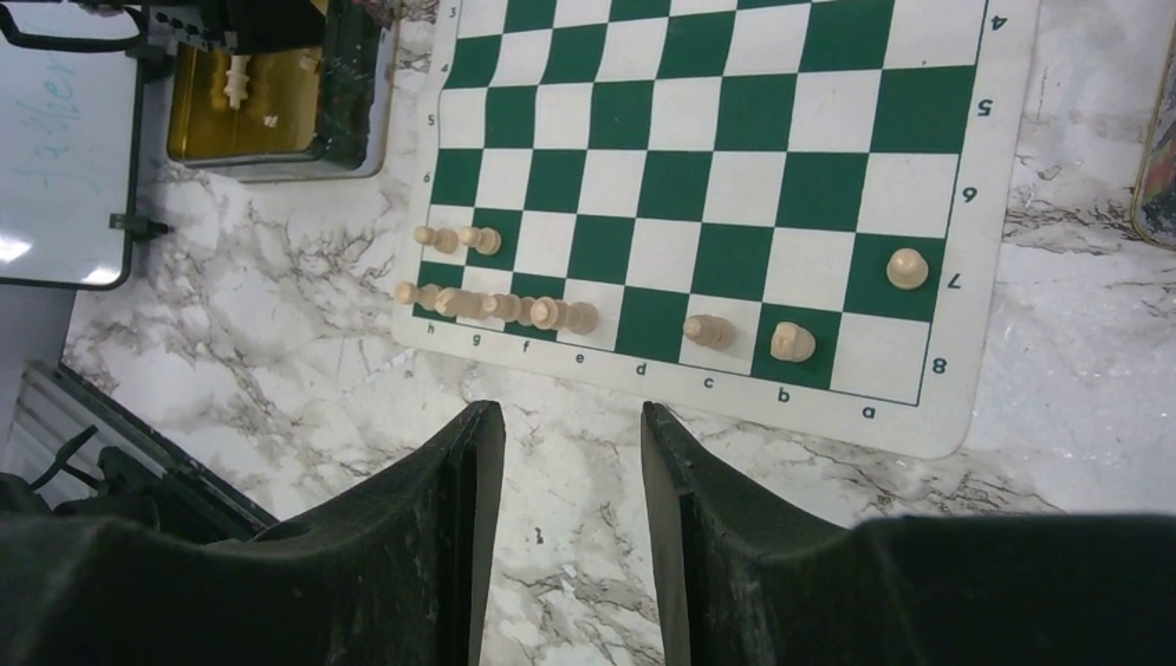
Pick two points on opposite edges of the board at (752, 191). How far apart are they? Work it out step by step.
True size ≈ 33.2 cm
Opposite edges: (420, 137), (1000, 232)
Apparent size = sqrt((1000 - 420)^2 + (232 - 137)^2) = 588 px
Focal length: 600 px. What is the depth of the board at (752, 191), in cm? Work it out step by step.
Distance from the camera = focal length * true size / apparent size = 600 * 33.2 / 588 = 33.9 cm
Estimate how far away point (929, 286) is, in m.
0.26
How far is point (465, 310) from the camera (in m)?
0.35
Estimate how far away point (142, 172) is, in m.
0.56
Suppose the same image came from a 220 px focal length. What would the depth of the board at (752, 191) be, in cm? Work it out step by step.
Distance from the camera = focal length * true size / apparent size = 220 * 33.2 / 588 = 12.4 cm
